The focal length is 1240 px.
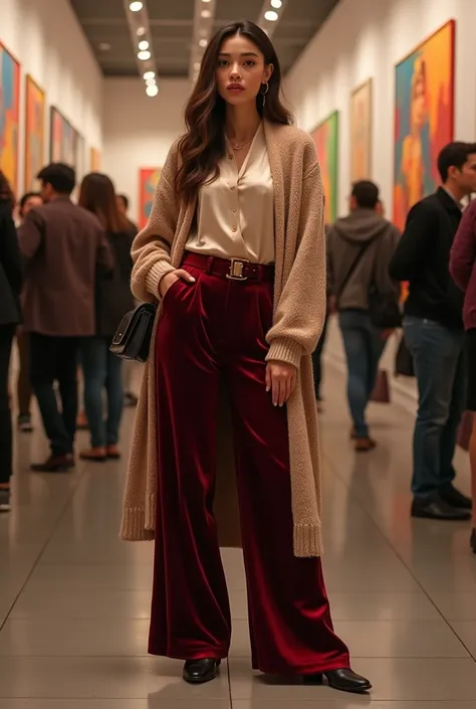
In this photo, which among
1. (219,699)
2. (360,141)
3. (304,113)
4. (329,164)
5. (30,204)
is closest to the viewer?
(219,699)

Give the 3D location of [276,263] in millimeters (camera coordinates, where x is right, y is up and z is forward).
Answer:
(110, 258, 3543)

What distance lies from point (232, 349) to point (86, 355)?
175 inches

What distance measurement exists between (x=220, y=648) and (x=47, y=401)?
4008 mm

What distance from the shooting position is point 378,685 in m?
3.64

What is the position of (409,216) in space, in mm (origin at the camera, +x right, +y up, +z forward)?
(838, 674, 6074)

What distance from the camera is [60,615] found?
4363 mm

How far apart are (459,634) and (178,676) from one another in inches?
41.6

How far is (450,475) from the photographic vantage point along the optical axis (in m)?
6.38

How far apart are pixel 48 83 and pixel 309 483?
39.1ft

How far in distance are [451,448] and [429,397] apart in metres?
0.42

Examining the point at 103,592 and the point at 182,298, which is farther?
the point at 103,592

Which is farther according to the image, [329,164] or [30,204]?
[329,164]

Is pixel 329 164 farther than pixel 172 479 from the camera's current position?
Yes

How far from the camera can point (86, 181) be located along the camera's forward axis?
25.5 ft

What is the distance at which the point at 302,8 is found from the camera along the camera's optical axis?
1683cm

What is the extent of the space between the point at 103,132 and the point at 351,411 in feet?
57.0

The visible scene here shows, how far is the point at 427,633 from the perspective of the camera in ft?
13.8

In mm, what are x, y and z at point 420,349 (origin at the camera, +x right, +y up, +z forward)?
(899, 25, 6121)

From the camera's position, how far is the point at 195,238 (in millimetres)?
3662

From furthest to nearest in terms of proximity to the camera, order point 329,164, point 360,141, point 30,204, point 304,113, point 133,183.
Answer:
point 133,183, point 304,113, point 329,164, point 360,141, point 30,204

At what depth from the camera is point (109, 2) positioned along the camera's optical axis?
17.0m

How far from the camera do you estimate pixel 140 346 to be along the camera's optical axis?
3617mm
